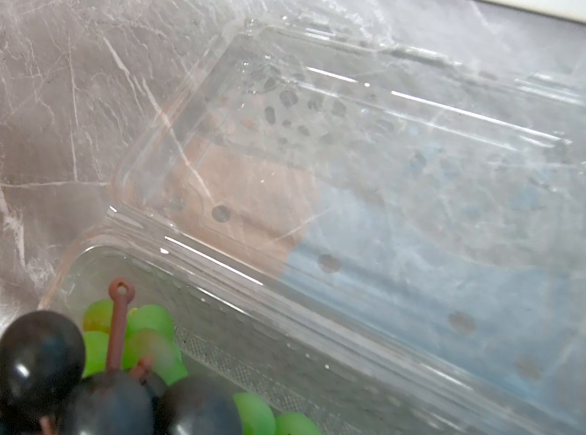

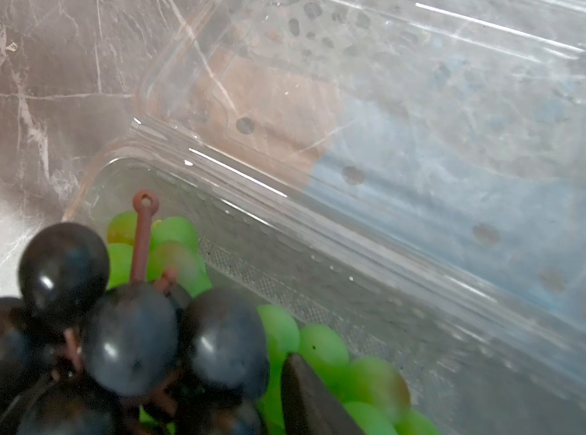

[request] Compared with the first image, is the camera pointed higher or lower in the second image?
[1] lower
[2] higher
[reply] 1
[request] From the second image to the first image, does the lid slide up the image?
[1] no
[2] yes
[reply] 1
